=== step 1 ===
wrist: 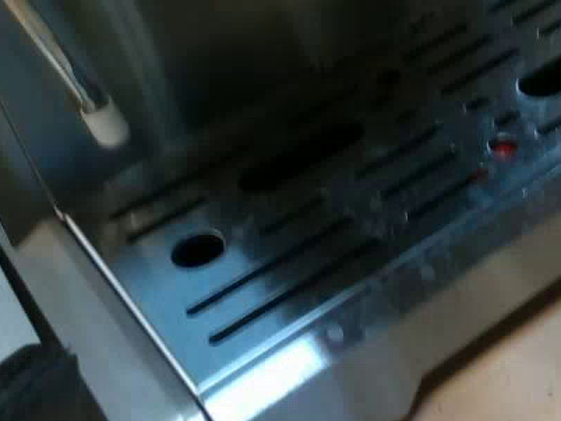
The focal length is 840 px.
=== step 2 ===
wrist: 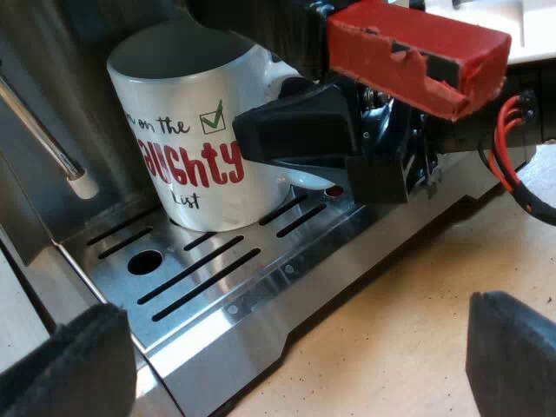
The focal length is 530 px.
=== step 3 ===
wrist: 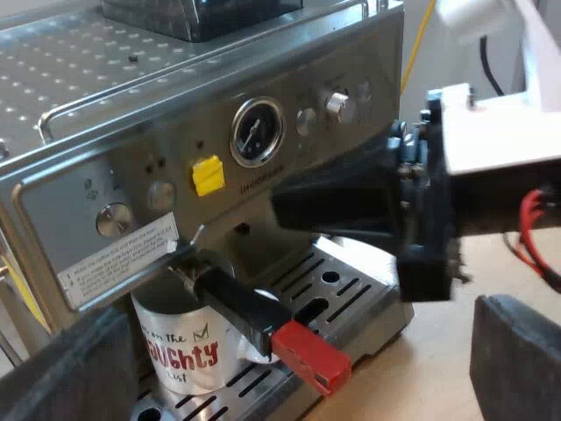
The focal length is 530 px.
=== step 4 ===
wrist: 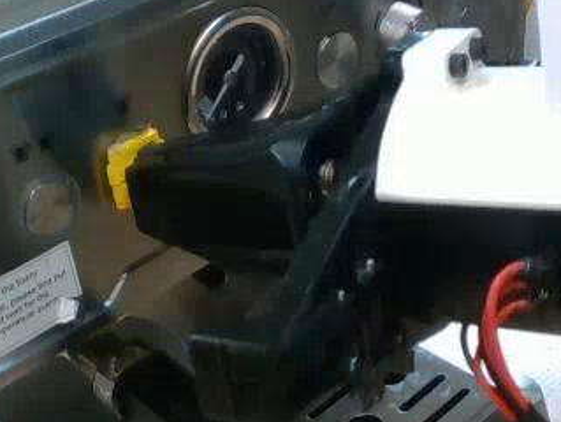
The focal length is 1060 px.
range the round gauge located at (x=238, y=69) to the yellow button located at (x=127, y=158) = 5 cm
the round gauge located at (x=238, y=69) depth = 33 cm
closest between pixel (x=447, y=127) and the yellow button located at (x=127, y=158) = Pixel (x=447, y=127)
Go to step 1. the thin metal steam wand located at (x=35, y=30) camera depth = 28 cm
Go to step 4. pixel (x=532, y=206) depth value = 24 cm
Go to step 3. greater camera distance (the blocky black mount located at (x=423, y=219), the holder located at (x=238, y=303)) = The holder
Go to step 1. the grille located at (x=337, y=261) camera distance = 28 cm
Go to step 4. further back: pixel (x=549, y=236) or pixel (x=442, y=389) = Pixel (x=442, y=389)
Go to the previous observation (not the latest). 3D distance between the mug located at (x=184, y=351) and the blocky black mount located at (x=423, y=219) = 26 cm
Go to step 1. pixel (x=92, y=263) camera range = 30 cm
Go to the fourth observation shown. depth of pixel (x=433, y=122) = 25 cm
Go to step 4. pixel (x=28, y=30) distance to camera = 28 cm
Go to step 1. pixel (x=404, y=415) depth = 28 cm
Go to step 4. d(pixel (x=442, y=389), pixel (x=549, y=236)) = 31 cm
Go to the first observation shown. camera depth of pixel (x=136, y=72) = 32 cm
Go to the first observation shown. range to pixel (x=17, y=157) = 31 cm
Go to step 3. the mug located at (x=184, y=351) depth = 41 cm
